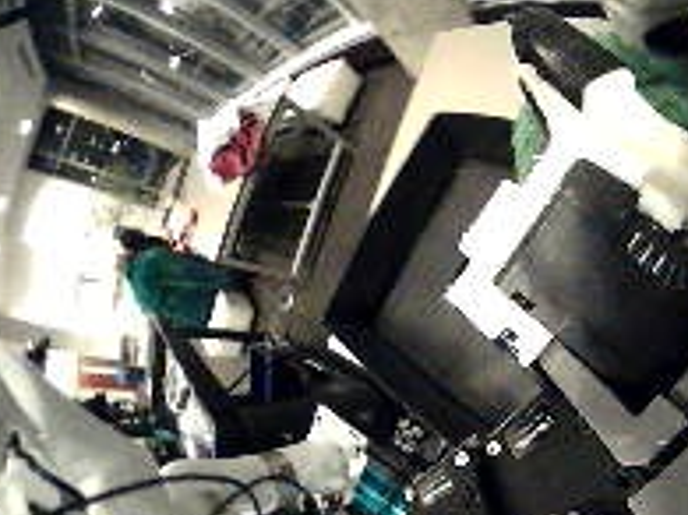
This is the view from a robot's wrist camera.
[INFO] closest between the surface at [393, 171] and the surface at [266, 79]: surface at [393, 171]
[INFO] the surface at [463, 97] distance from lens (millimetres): 528
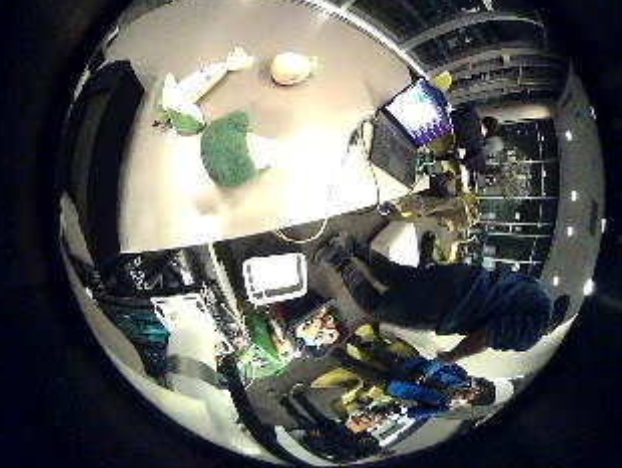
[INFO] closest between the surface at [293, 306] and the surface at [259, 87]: surface at [259, 87]
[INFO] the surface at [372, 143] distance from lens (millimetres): 459
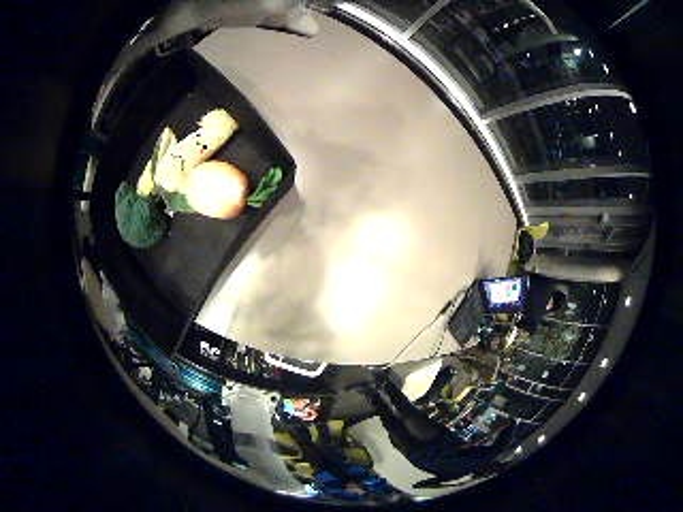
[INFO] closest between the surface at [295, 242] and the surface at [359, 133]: surface at [295, 242]
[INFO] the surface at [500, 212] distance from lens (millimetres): 716
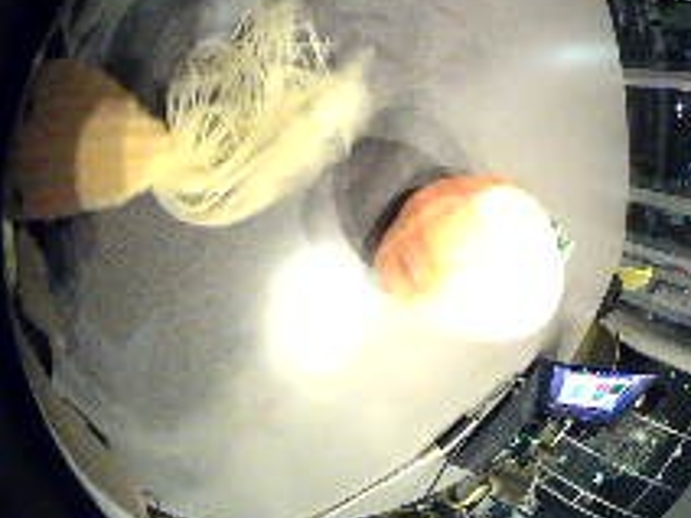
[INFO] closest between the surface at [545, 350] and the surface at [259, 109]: surface at [259, 109]
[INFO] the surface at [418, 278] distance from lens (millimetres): 92
